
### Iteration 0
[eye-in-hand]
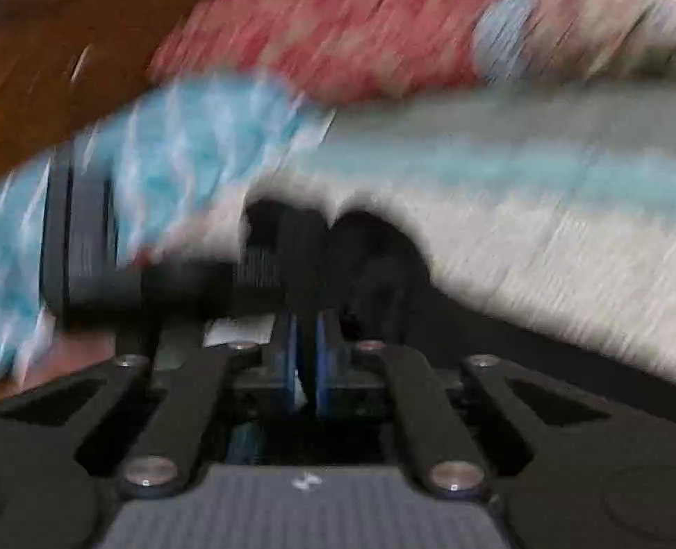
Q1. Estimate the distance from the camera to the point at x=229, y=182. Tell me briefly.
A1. About 802 mm.


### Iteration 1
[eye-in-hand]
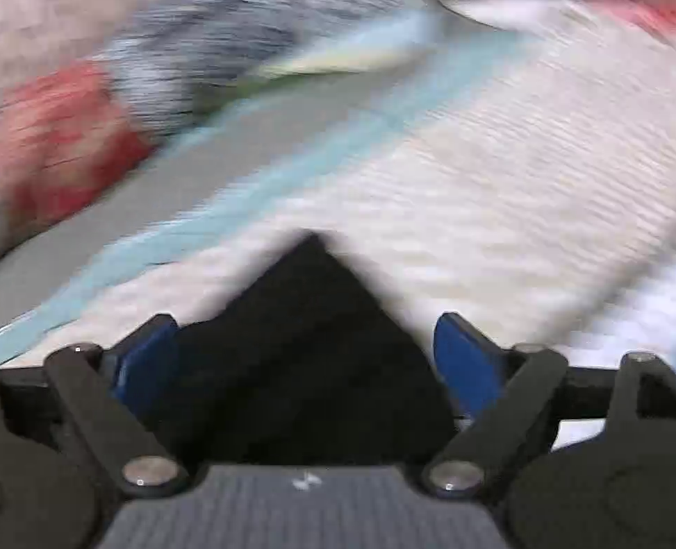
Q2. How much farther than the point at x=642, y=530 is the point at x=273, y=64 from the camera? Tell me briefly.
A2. Roughly 668 mm farther from the camera.

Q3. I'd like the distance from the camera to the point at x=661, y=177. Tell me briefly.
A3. Around 223 mm.

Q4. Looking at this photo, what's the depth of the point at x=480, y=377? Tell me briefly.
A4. Estimated at 107 mm.

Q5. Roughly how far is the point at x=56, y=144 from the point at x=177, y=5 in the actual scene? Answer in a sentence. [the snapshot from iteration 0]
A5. It comes to 431 mm.

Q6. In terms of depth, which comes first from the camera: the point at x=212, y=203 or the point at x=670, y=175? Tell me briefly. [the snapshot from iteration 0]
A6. The point at x=670, y=175, by the look of it.

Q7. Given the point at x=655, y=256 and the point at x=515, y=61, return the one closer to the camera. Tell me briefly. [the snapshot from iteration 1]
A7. The point at x=655, y=256, it seems.

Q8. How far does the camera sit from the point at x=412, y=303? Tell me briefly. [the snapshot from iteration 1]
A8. About 246 mm.

